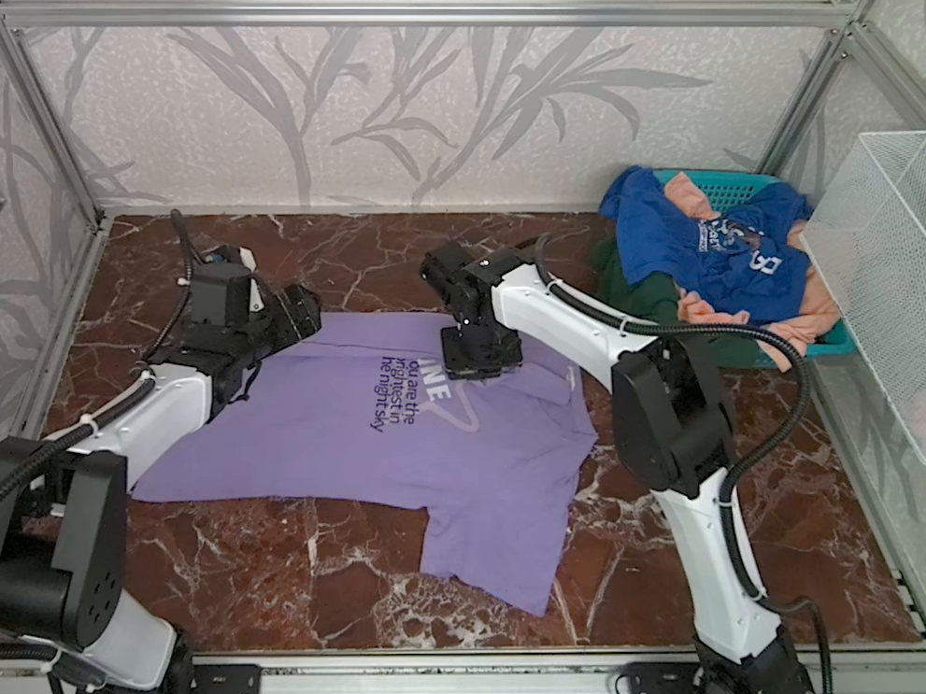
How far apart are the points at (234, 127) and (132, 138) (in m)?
0.175
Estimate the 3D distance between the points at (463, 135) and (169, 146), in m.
0.502
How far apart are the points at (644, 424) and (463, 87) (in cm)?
67.9
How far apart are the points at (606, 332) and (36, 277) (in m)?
0.915
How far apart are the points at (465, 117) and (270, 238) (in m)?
0.397
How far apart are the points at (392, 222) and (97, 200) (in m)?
0.544
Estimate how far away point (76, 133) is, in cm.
114.4
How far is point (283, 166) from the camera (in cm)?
122.1
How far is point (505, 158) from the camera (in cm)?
121.0
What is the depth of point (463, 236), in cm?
121.0
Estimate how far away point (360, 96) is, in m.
1.109
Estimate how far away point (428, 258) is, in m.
0.847
